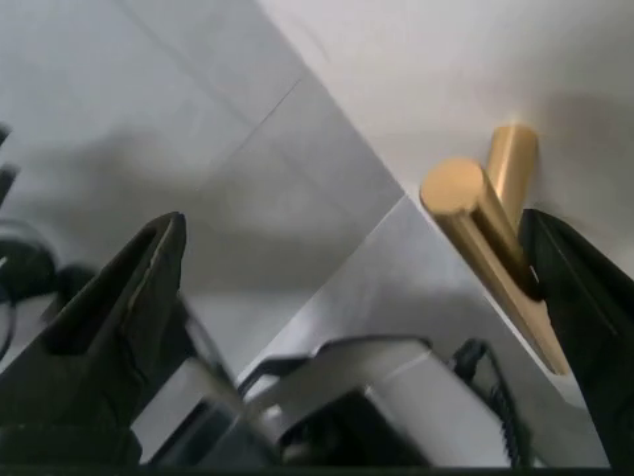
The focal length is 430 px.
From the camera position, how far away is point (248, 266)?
79.2 cm

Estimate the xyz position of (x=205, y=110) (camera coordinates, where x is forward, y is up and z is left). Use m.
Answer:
(0.572, 0.168, 0.146)

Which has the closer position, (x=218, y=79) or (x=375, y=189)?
(x=218, y=79)

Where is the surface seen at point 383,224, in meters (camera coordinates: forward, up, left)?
(0.883, 0.029, -0.137)

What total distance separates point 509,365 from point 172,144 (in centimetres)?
61.3

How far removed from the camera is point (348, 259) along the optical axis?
903 millimetres

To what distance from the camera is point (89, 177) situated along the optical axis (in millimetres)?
569

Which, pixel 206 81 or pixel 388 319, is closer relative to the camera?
pixel 206 81

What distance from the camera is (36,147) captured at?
0.519 metres

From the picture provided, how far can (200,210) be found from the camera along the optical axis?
672 millimetres

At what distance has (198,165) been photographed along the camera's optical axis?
0.619 meters

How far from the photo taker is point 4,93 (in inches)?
18.58

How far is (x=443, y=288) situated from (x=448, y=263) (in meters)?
0.052

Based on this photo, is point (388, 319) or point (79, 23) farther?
point (388, 319)

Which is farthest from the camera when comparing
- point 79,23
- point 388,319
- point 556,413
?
point 388,319

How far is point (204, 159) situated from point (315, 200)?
0.704ft

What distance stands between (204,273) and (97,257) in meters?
0.174

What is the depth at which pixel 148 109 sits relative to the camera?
0.541 m

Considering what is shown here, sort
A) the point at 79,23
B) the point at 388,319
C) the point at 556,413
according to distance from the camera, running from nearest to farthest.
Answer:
1. the point at 79,23
2. the point at 556,413
3. the point at 388,319

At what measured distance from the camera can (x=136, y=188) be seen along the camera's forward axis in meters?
0.607

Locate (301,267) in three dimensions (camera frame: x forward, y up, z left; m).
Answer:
(0.854, -0.058, 0.028)

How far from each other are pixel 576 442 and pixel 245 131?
0.638 m

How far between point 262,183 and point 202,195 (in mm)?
93
